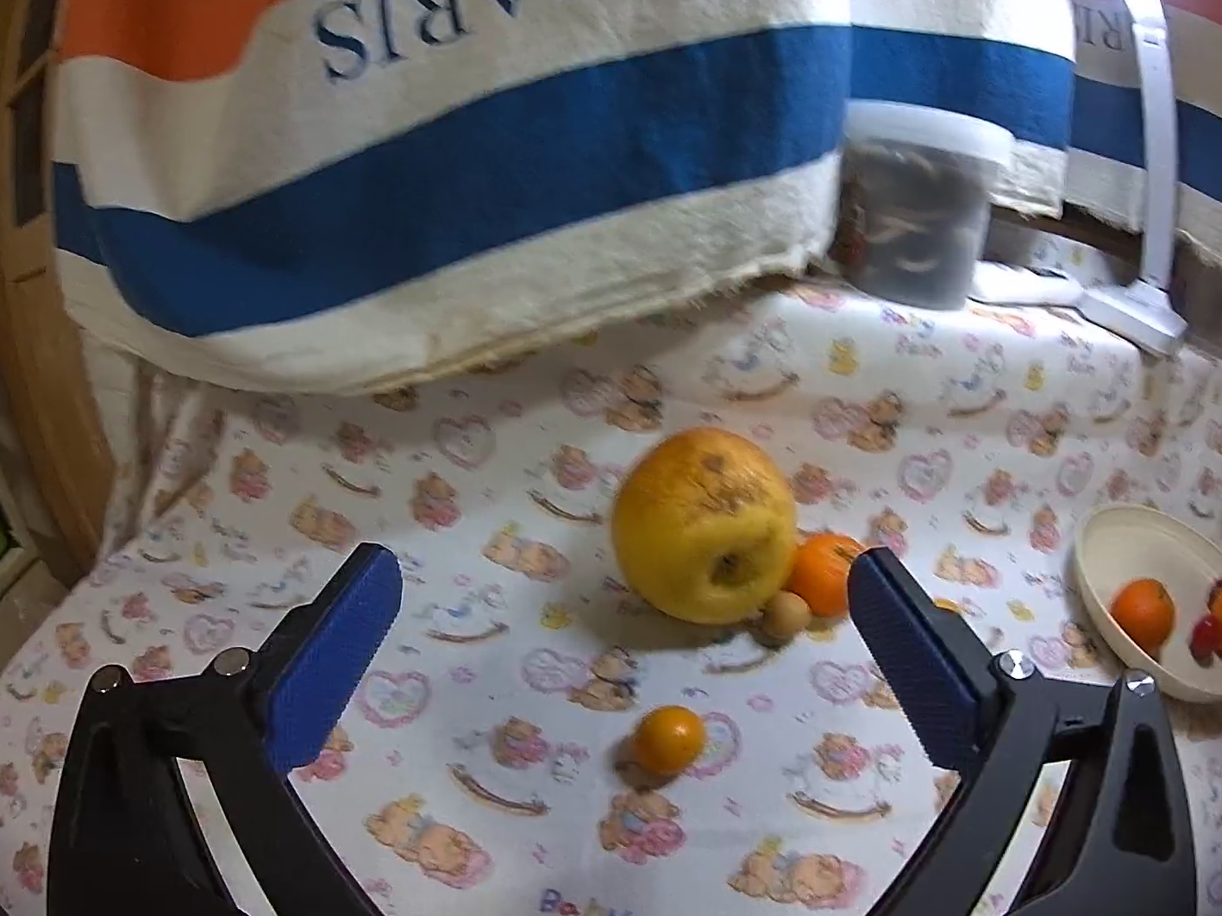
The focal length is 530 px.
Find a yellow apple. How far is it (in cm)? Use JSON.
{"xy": [702, 529], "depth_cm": 20.5}
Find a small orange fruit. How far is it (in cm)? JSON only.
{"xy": [668, 739], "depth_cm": 16.1}
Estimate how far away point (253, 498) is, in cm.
27.6
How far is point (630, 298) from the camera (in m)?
0.214
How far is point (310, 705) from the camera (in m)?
0.064
